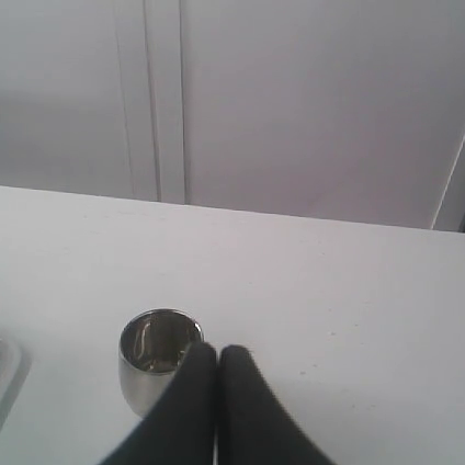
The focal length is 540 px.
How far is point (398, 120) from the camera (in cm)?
104.7
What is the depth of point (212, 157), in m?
1.175
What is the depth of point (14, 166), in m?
1.304
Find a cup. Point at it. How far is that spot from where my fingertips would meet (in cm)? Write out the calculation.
Where the fingertips would meet: pixel (215, 383), depth ~ 12.0 cm
Cup: pixel (157, 339), depth ~ 48.4 cm
Forward = object depth - fingertip depth = 48.4 - 12.0 = 36.4 cm
Right of the fingertips ~ -5.4 cm
Down from the fingertips ~ 5.7 cm
Total distance = sqrt(forward**2 + right**2 + down**2) = sqrt(36.4**2 + (-5.4)**2 + 5.7**2) = 37.2 cm
